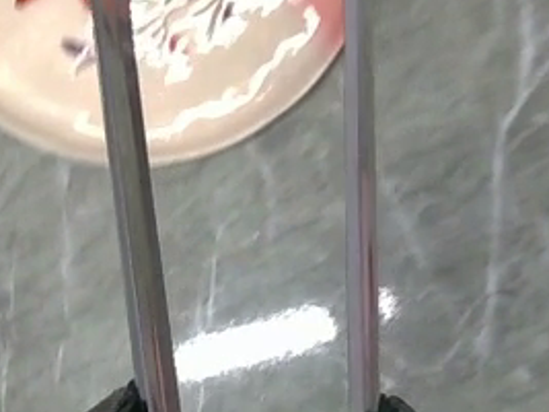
[request] At which pixel can you see the plate, and how far away, in cm?
[reply] (x=237, y=83), 36 centimeters
